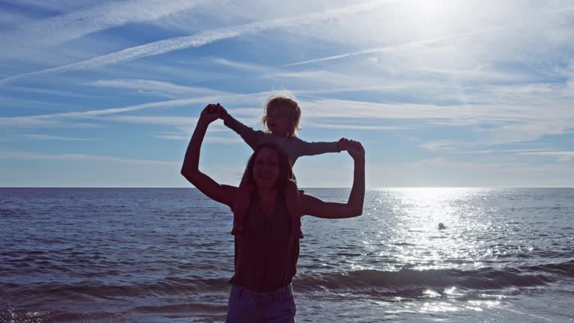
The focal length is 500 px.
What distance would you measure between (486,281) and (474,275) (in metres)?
0.78

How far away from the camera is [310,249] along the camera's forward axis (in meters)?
22.0

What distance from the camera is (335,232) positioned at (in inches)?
1206

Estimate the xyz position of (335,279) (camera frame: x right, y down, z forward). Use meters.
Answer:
(1.45, 3.53, 15.14)

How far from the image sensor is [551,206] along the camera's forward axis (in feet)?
230

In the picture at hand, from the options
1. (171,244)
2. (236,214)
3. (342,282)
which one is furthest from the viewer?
(171,244)

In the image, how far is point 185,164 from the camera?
3.39 metres

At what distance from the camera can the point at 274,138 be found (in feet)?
14.8

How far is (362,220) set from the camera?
44.1 metres

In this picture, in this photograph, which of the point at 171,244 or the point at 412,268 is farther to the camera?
the point at 171,244

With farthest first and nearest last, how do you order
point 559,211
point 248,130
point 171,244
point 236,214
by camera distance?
point 559,211, point 171,244, point 248,130, point 236,214

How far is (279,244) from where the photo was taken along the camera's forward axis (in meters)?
3.34

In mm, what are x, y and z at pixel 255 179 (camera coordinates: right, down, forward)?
(-218, 120, 3459)

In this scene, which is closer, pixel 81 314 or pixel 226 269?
pixel 81 314

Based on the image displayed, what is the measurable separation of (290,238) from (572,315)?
963cm

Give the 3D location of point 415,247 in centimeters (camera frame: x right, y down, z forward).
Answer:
(635, 421, 2484)

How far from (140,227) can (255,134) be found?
30716 mm

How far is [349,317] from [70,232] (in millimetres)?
23661

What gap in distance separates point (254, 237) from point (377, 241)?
24.2 metres

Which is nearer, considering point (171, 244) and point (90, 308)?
point (90, 308)

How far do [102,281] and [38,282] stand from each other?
1709 mm

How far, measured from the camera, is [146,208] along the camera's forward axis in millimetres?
62312

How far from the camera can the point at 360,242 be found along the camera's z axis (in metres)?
25.6
